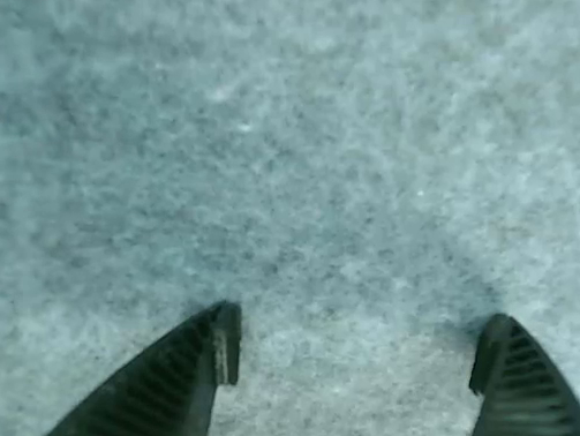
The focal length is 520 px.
Looking at this photo, what's the depth of pixel x=391, y=262?
A: 5.4 centimetres B: 2.6 centimetres C: 1.3 centimetres D: 11.0 centimetres
D
Find the depth of pixel x=363, y=36.
A: 16.8 centimetres B: 9.5 centimetres
B
depth check: pixel x=287, y=371 vs pixel x=292, y=70, which is farther
A: pixel x=292, y=70 B: pixel x=287, y=371
B
What distance is pixel x=503, y=418 from the camera at?
A: 15.9 centimetres B: 8.9 centimetres
B
